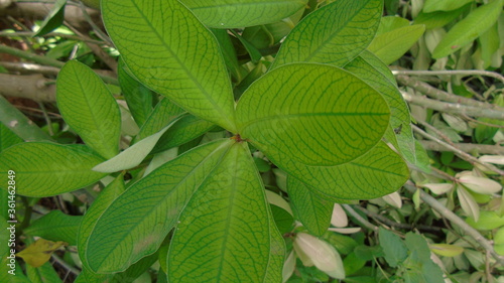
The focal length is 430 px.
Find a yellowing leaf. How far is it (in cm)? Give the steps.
Position in the image: (39, 252)
Opposite edges: (23, 259), (64, 242)
Apparent size = sqrt((64 - 23)**2 + (259 - 242)**2) = 44 px
Real size ~ 4.4 cm
Distance = focal length * real size / apparent size = 430 * 4.4 / 44 = 43.0 cm
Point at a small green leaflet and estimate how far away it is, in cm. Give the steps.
Position in the image: (89, 108)
Opposite edges: (66, 63), (114, 155)
Apparent size = sqrt((114 - 66)**2 + (155 - 63)**2) = 104 px
Real size ~ 8.1 cm
Distance = focal length * real size / apparent size = 430 * 8.1 / 104 = 33.5 cm
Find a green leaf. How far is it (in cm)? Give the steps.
Position in the image: (311, 116)
Opposite edges: (237, 112), (388, 118)
Apparent size = sqrt((388 - 237)**2 + (118 - 112)**2) = 151 px
Real size ~ 8.0 cm
Distance = focal length * real size / apparent size = 430 * 8.0 / 151 = 22.8 cm
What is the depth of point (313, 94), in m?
0.224
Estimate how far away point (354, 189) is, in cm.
27.1
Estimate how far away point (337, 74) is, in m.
0.216
